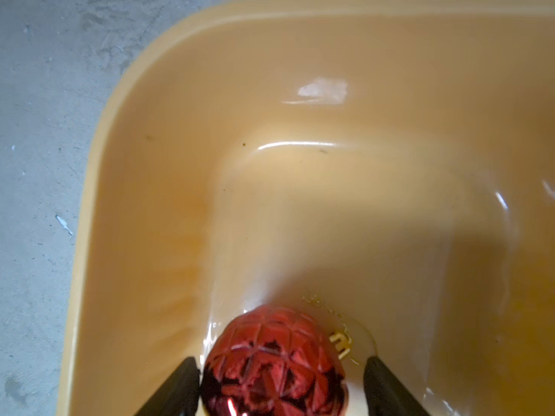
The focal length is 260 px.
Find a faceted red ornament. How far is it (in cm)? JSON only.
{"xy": [272, 385], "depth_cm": 8.0}
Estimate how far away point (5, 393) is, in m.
0.18
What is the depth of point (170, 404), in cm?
7.5
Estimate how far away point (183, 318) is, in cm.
13.7
